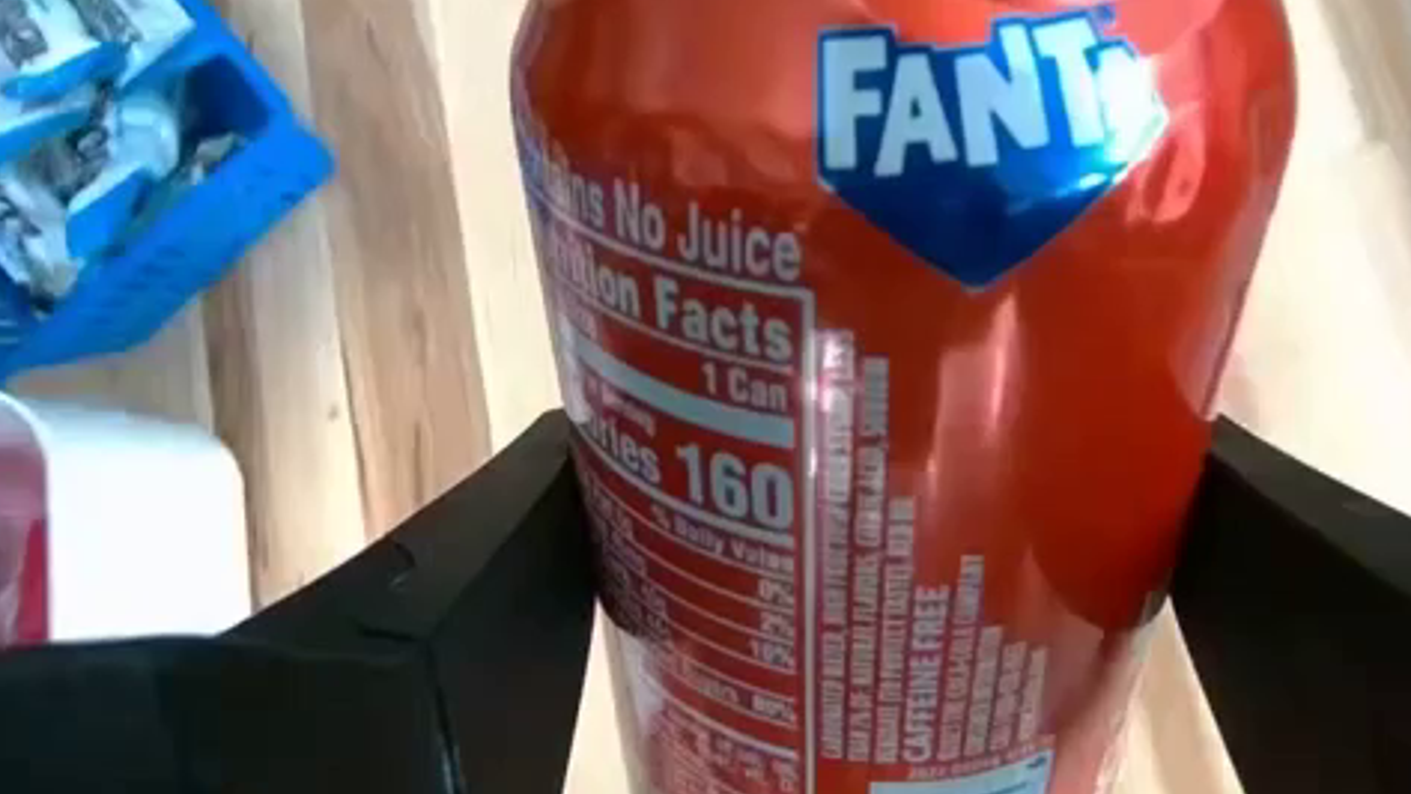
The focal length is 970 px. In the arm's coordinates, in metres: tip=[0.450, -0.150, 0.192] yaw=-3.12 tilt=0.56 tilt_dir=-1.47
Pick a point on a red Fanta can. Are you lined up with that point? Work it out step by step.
Red Fanta can: pixel (902, 294)
Where the gripper would land: (905, 456)
Error right in the image ~ -0.002 m
Error up in the image ~ 0.009 m
Image right, in the arm's axes = (cos(yaw), sin(yaw)) = (cos(-3.12), sin(-3.12)) = (-1.000, -0.022)
Image up, in the arm's axes = (-sin(yaw), cos(yaw)) = (0.022, -1.000)
Move = error right * image right + error up * image up = -0.002 * (-1.000, -0.022) + 0.009 * (0.022, -1.000) = (0.002, -0.009) m
Goal = tip + move = (0.450, -0.150) + (0.002, -0.009) = (0.452, -0.159) m
Distance to move = sqrt(0.002**2 + (-0.009)**2) = 0.009 m
Lined up (within 0.02 m)? 0.009 < 0.02, so yes
